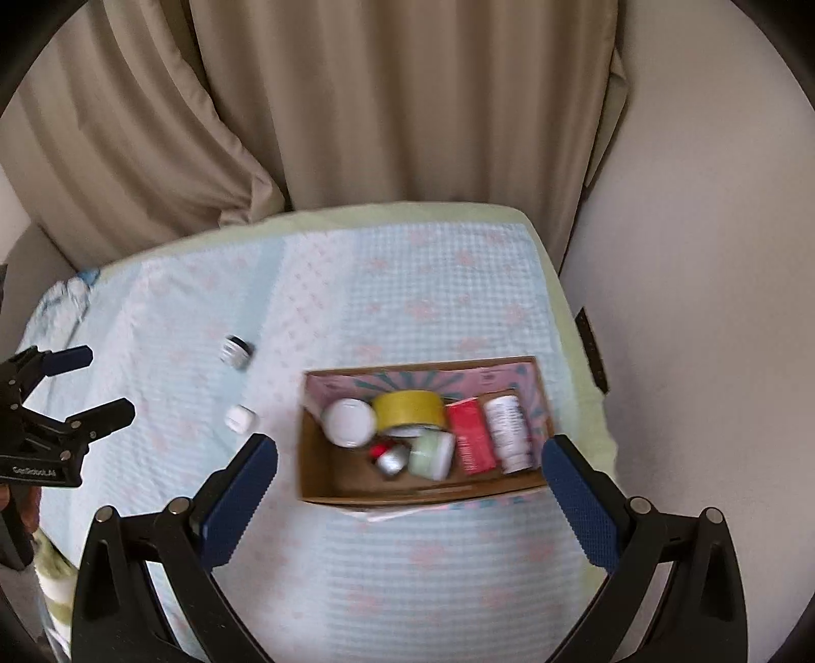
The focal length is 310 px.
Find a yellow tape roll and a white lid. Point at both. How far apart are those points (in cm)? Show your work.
Yellow tape roll: at (410, 408), depth ≈ 38.2 cm
White lid: at (349, 422), depth ≈ 40.7 cm
Offset in the image plane ≈ 8.5 cm
Depth offset = 40.7 − 38.2 = 2.5 cm
Total distance = √(offset in the image plane² + depth offset²) = √(8.5² + 2.5²) = 8.9 cm
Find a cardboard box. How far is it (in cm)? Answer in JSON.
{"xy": [326, 459], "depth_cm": 41.3}
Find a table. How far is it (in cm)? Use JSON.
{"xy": [433, 571], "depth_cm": 33.9}
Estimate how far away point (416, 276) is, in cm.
60.3
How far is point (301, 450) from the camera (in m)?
0.352
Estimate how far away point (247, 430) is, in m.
0.463
